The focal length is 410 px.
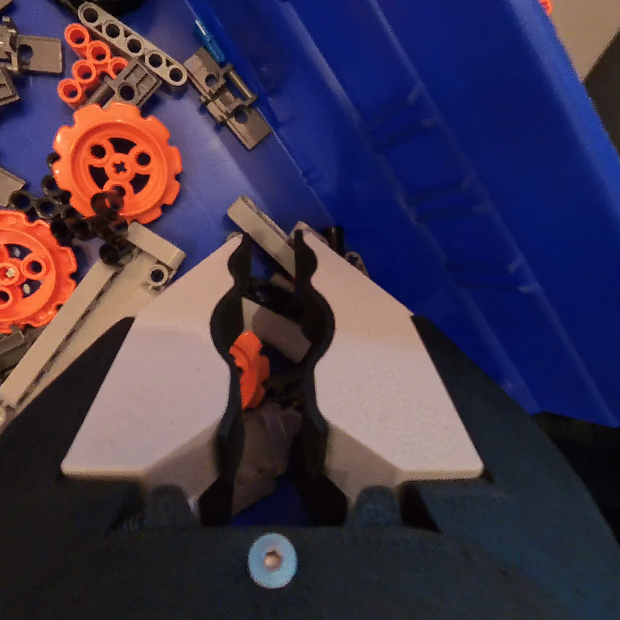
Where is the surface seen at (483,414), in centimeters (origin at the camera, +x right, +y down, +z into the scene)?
(3.0, 1.8, 7.6)

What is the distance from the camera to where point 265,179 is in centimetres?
15.4

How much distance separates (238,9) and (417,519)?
0.452 feet

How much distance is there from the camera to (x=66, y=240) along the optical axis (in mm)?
129

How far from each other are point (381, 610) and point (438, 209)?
8.9cm

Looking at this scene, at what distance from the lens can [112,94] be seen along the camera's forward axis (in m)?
0.130

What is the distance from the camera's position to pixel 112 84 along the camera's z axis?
125 millimetres

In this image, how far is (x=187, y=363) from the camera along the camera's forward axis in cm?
8.1

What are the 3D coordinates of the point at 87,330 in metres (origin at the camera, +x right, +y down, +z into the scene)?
(-0.078, 0.006, 0.136)

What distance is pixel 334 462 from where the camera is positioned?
74mm

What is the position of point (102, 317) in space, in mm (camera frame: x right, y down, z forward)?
(-74, 2, 137)

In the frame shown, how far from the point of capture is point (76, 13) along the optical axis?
12.2 centimetres

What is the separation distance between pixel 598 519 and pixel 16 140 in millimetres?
179

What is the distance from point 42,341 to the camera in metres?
0.127

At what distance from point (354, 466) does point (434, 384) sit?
23 millimetres

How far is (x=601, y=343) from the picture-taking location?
99 mm
